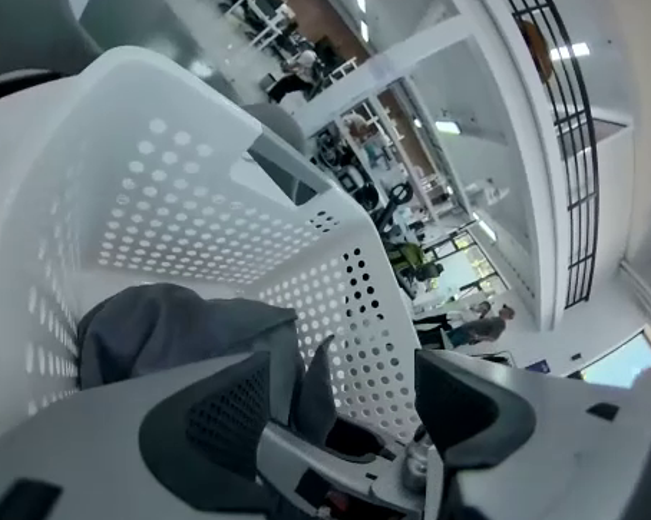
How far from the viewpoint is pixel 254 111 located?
2.135ft

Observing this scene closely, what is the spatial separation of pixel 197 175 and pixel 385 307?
21.1 cm

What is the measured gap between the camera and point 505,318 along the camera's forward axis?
8.644ft

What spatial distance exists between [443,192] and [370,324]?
2.663 m

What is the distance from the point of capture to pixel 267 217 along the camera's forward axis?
0.199 m

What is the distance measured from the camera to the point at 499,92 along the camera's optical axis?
140.6 centimetres

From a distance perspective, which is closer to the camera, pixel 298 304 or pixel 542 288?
pixel 298 304

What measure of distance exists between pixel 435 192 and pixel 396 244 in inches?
35.11

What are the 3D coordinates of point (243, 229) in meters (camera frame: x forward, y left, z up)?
(0.205, 0.081, 0.029)

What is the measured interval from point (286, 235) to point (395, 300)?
13.8 cm

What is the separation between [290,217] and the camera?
21.1 cm

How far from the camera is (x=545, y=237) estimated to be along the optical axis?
2154 millimetres

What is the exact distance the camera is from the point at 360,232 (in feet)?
0.835

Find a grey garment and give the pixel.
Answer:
(172, 320)

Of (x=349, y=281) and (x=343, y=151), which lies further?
(x=343, y=151)

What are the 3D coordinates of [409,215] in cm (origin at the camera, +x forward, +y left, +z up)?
(274.7, -112.8, 59.5)

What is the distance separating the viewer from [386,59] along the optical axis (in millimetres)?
1503

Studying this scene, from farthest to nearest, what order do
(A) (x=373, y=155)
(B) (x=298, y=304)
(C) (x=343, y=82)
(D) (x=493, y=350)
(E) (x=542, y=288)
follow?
(D) (x=493, y=350), (E) (x=542, y=288), (A) (x=373, y=155), (C) (x=343, y=82), (B) (x=298, y=304)

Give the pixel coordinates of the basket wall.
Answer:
[172, 161]
